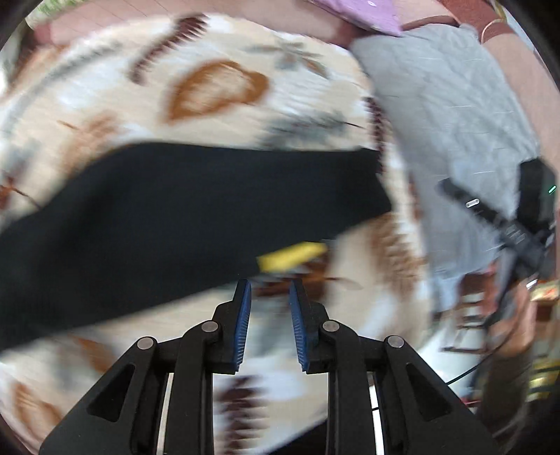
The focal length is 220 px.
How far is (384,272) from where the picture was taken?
0.860 ft

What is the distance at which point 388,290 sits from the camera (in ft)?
0.84

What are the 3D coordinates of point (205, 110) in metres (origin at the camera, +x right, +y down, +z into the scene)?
(-0.073, -0.138, 0.214)

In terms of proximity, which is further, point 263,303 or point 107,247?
point 263,303

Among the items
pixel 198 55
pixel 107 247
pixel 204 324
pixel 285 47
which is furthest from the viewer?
pixel 285 47

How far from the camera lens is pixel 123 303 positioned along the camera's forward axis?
0.14 metres

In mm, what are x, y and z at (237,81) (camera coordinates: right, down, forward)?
(-43, -198, 238)

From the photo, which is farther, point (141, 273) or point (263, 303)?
point (263, 303)

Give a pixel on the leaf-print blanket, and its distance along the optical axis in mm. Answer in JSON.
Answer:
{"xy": [217, 91], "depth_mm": 224}

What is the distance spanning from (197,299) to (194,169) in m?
0.12

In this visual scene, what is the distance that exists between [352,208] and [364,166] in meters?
0.07

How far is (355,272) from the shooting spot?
0.24 meters

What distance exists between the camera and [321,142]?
266mm

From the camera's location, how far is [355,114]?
31.5 cm

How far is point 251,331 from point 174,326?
0.07 metres

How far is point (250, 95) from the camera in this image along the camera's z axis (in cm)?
24.1

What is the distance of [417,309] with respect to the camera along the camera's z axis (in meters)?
0.28

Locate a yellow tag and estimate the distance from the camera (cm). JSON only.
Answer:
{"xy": [291, 257], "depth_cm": 21.4}

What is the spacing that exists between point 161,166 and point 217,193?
60mm
